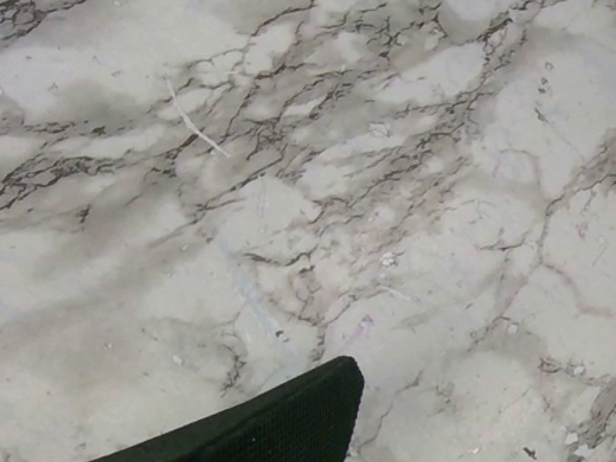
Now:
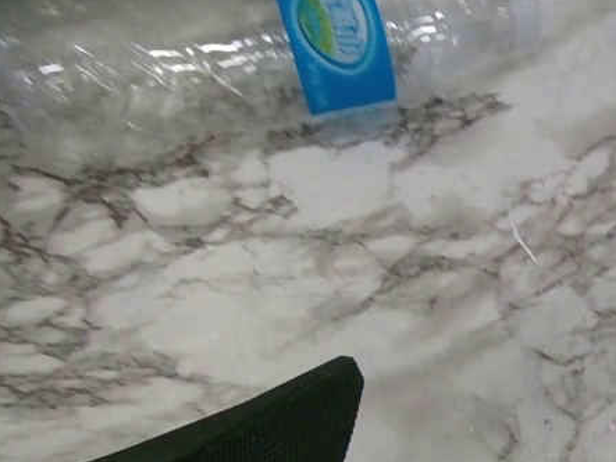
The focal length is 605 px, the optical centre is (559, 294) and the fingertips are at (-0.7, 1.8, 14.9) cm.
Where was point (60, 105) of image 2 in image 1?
out of view
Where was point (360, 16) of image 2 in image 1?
out of view
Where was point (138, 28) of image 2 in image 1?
out of view
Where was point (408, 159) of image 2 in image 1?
[2, 41]
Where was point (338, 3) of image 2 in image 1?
out of view
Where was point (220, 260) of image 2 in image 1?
out of view
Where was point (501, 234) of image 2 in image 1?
[167, 125]
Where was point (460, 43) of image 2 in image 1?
out of view
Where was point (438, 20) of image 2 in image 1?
out of view
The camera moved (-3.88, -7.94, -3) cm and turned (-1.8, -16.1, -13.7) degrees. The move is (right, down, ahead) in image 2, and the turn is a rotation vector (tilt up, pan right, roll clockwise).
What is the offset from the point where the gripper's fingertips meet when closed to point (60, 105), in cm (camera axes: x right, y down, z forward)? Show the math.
In image 1: out of view, so can't triangulate
Depth: about 24.9 cm
Right of the camera: about -20.8 cm
Down from the camera: about -7.9 cm
Offset = (right, down, depth) - fingertips = (-20.8, -7.9, 24.9) - (-0.7, 1.8, 14.9) = (-20.1, -9.7, 10.0) cm
Would closing now pinch that exact spot? no
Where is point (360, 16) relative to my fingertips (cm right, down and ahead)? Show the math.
In image 1: out of view, so can't triangulate
Depth: about 24.8 cm
Right of the camera = (x - centre x) * depth / focal length = (360 - 559) * 24.8 / 605 = -8.2 cm
Down from the camera = (y - centre y) * depth / focal length = (16 - 294) * 24.8 / 605 = -11.4 cm
Offset = (right, down, depth) - fingertips = (-8.2, -11.4, 24.8) - (-0.7, 1.8, 14.9) = (-7.5, -13.2, 9.9) cm
Would closing now pinch that exact spot? no
